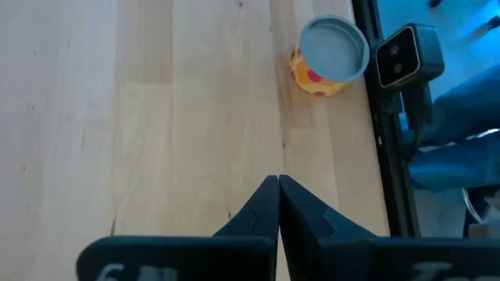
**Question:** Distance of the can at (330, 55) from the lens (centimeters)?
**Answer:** About 22.3 cm.

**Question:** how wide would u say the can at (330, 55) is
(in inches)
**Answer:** About 2.4 in.

